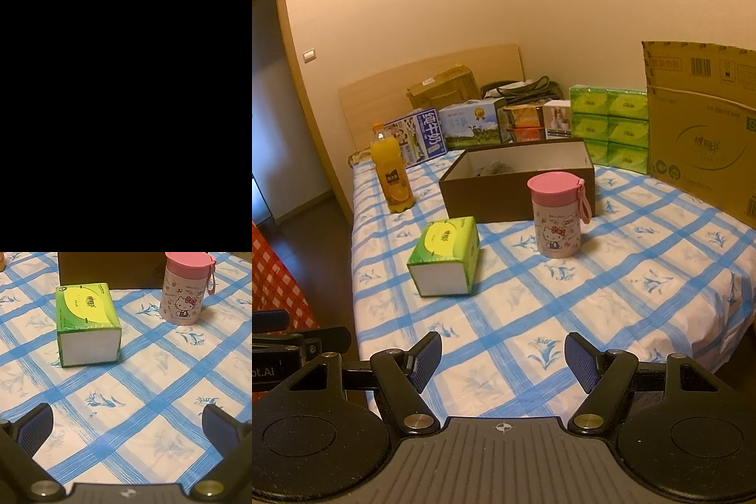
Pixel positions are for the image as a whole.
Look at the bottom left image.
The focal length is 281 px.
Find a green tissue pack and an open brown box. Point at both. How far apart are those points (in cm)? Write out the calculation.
Green tissue pack: pixel (87, 323), depth ~ 42.1 cm
Open brown box: pixel (128, 252), depth ~ 58.6 cm
Offset in the image plane ~ 17.5 cm
Depth offset = 58.6 - 42.1 = 16.5 cm
Straight-line distance = sqrt(offset in the image plane**2 + depth offset**2) = sqrt(17.5**2 + 16.5**2) = 24.1 cm
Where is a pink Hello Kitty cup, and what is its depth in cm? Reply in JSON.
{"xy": [186, 286], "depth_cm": 51.0}
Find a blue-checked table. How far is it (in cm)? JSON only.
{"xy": [173, 402], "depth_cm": 41.9}
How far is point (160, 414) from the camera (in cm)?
40.0
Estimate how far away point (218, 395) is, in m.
0.431
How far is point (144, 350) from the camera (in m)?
0.503
